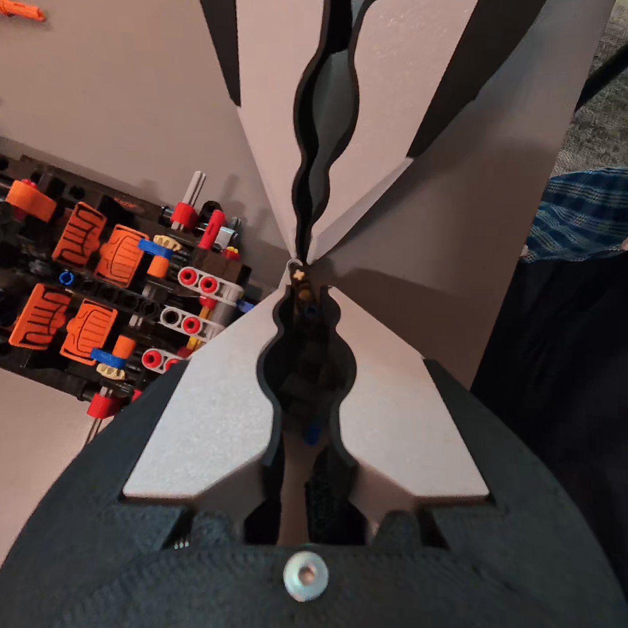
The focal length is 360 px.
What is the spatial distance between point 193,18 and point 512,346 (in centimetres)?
26.2

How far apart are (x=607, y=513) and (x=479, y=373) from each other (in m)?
0.103

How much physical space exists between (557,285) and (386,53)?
22.4 cm

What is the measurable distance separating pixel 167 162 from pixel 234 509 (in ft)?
0.518

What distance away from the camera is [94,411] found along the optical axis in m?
0.129

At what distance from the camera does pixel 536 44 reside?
18.2 centimetres

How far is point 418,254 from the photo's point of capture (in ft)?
0.558

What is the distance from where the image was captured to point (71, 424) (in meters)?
0.156

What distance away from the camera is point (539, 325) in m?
0.241

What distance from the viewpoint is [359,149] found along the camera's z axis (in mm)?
117

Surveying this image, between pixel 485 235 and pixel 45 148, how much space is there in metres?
0.209

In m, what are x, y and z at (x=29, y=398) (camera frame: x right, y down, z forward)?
(-0.126, 0.038, 0.156)

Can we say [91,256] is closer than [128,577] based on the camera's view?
No

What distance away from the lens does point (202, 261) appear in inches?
5.25

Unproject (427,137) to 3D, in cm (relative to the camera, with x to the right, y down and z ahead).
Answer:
(3.4, -5.2, 10.9)

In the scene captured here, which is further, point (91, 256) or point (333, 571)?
point (91, 256)

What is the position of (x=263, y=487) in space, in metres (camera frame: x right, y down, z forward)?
(-0.010, 0.035, 0.071)

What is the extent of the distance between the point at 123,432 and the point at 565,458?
0.201m

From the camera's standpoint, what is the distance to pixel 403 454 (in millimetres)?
69

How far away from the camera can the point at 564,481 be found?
174mm
